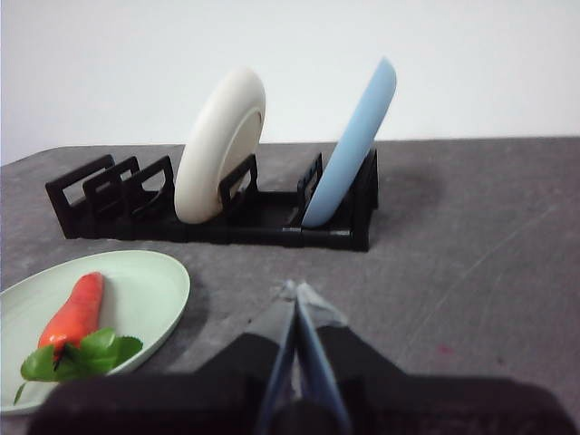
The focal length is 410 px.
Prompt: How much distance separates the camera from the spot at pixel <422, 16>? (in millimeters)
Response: 702 millimeters

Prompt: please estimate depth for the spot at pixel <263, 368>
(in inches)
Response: 3.2 inches

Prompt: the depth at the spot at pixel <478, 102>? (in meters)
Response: 0.737 meters

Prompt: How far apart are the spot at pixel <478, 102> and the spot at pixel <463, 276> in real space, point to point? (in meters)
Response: 0.470 meters

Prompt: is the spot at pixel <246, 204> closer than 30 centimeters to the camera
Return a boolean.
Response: false

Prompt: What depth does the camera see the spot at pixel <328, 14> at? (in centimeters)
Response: 74.2 centimeters

